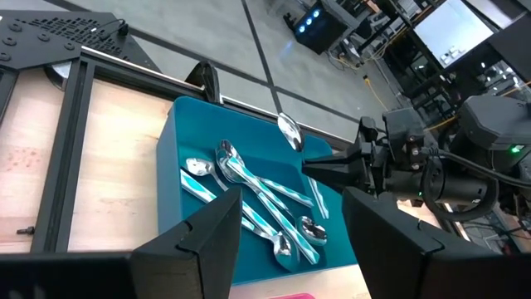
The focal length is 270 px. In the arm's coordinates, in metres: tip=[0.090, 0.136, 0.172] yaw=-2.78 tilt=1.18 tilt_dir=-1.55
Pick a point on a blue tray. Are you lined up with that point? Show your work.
Blue tray: at (202, 123)
Where the gripper would land, going straight down: (140, 290)
Gap right in the picture ≈ 0.009 m
Gap up in the picture ≈ 0.175 m
Picture right, in the arm's axes = (cos(yaw), sin(yaw)) = (cos(-2.78), sin(-2.78)) = (-0.935, -0.354)
Picture up, in the arm's axes = (-sin(yaw), cos(yaw)) = (0.354, -0.935)
Move = gap right · picture right + gap up · picture up = 0.009 · (-0.935, -0.354) + 0.175 · (0.354, -0.935) = (0.054, -0.167) m
Target = tip + move = (0.090, 0.136) + (0.054, -0.167) = (0.144, -0.031) m
Length of the move = √(0.054² + (-0.167)²) = 0.176 m
Lined up (within 0.02 m)? 0.176 ≥ 0.02, so no
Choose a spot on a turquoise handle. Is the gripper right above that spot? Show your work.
Turquoise handle: at (238, 169)
Where the gripper would land, going straight down: (140, 290)
Gap right in the picture ≈ 0.072 m
Gap up in the picture ≈ 0.146 m
Picture right, in the arm's axes = (cos(yaw), sin(yaw)) = (cos(-2.78), sin(-2.78)) = (-0.935, -0.354)
Picture up, in the arm's axes = (-sin(yaw), cos(yaw)) = (0.354, -0.935)
Move = gap right · picture right + gap up · picture up = 0.072 · (-0.935, -0.354) + 0.146 · (0.354, -0.935) = (-0.016, -0.162) m
Target = tip + move = (0.090, 0.136) + (-0.016, -0.162) = (0.074, -0.026) m
Length of the move = √((-0.016)² + (-0.162)²) = 0.163 m
Lined up (within 0.02 m)? 0.163 ≥ 0.02, so no
